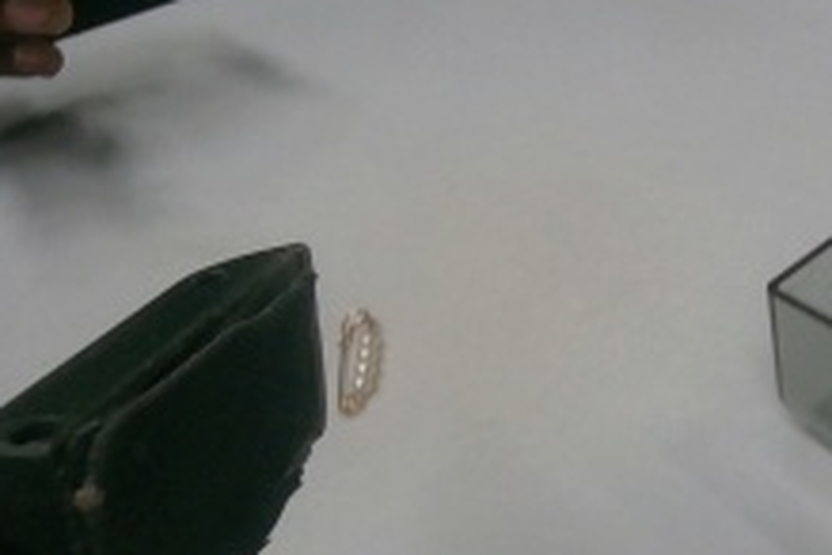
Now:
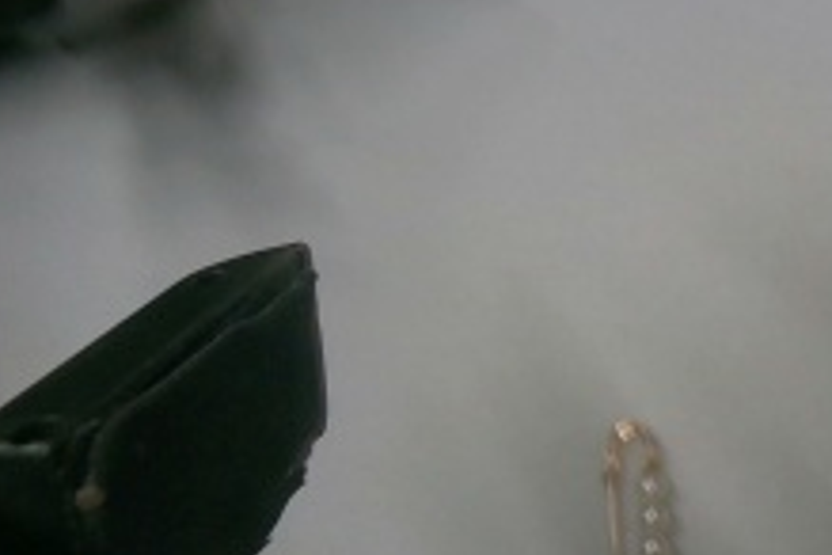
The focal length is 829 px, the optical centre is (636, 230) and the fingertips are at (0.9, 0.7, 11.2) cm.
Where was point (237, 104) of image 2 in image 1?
[118, 165]
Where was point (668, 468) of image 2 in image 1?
[382, 333]
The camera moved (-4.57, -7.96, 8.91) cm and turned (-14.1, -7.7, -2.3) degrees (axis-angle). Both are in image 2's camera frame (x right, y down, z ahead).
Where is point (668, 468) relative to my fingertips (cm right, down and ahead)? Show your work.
In image 1: (382, 333)
Lens distortion: small
With the camera's turn undone = (382, 333) rotated by (14.1, 7.7, 2.3) degrees = (500, 120)
Disparity in y = 120 - 468 = -348 px
Pixels from centre = 120 - 230 = -110 px
Depth = (focal length * move down - pixels from centre * move ahead) / disparity = (829 * (-7.96) - (-110) * 8.91) / (-348) = (-6598.84 - (-980.1)) / (-348) = -5618.74 / (-348) = 16.1 cm
Right of the camera = (x - centre x) * depth / focal length = (668 - 636) * 16.1 / 829 = 0.6 cm
Down from the camera = (y - centre y) * depth / focal length = (468 - 230) * 16.1 / 829 = 4.6 cm
Offset = (right, down, depth) - fingertips = (0.6, 4.6, 16.1) - (0.9, 0.7, 11.2) = (-0.3, 3.9, 4.9) cm
Between the fingers? no
